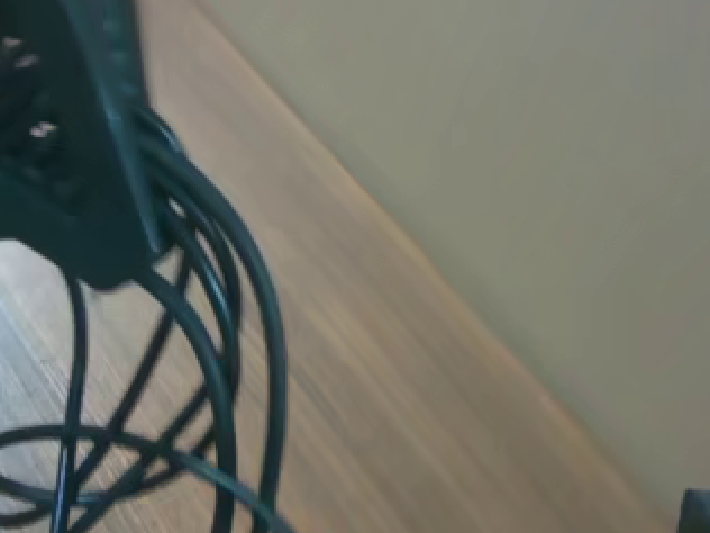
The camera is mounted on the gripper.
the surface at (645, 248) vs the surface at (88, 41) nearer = the surface at (88, 41)
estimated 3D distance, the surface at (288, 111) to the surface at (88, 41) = 26 in
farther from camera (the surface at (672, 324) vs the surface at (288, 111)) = the surface at (288, 111)
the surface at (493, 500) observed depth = 21 in
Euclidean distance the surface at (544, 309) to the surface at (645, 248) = 4 in
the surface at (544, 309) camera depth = 26 in
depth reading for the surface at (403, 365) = 23 in
